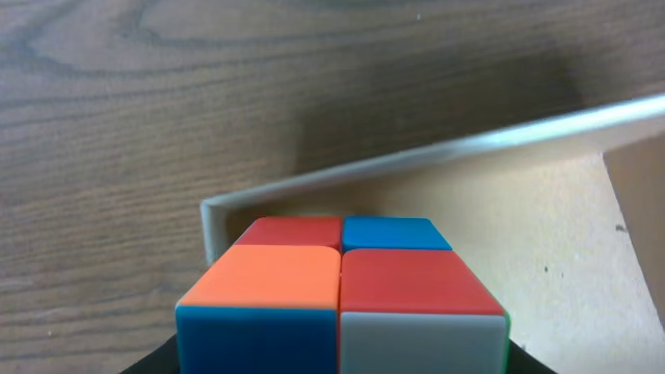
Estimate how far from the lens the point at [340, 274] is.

6.6 cm

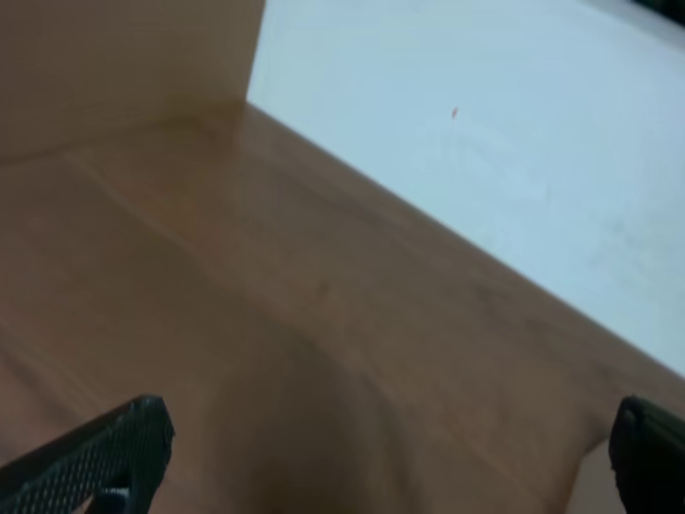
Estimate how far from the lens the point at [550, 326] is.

63.9 cm

